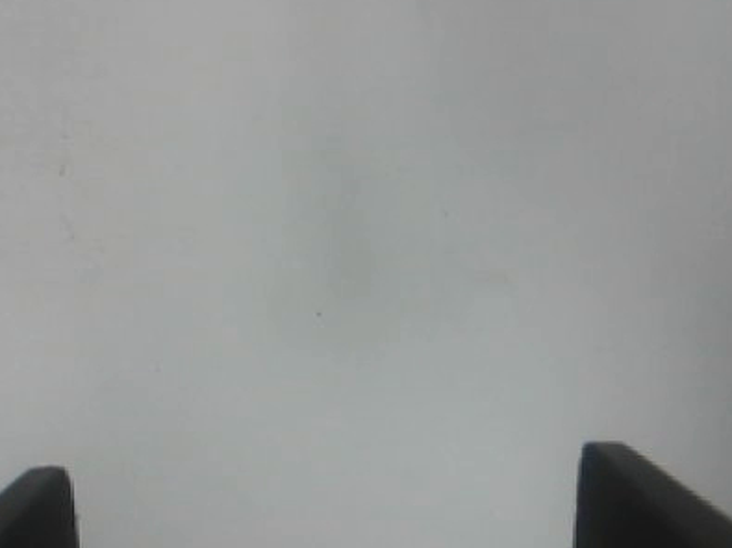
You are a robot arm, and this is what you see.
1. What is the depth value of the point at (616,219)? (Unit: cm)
33.2 centimetres or so.
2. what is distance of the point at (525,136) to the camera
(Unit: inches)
Estimated at 12.8 inches.
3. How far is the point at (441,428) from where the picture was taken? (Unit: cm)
33.1 centimetres or so.
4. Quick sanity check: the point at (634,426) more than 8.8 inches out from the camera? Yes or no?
yes
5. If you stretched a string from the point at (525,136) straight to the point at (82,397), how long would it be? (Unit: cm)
~17.7 centimetres
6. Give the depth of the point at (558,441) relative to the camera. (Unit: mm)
Approximately 336 millimetres.
